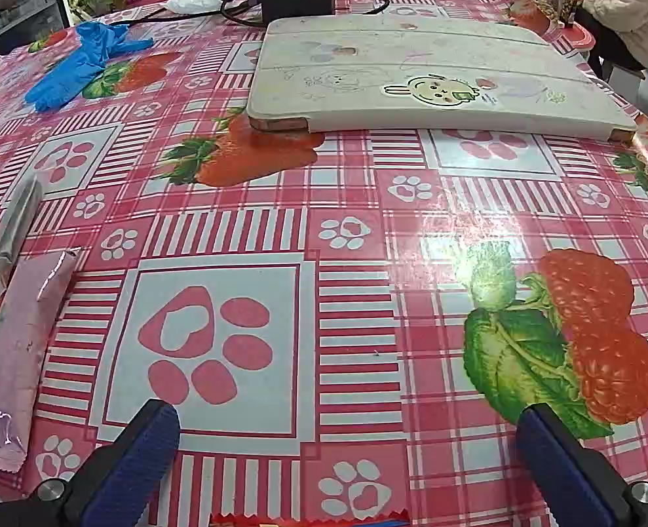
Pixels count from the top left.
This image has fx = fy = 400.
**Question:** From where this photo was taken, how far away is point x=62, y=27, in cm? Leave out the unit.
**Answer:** 119.7

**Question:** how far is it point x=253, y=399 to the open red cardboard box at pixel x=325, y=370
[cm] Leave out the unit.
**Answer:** No open red cardboard box visible.

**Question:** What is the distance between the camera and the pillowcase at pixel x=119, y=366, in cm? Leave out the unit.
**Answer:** Not in view.

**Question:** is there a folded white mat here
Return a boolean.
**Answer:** True

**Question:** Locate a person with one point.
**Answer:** x=631, y=12

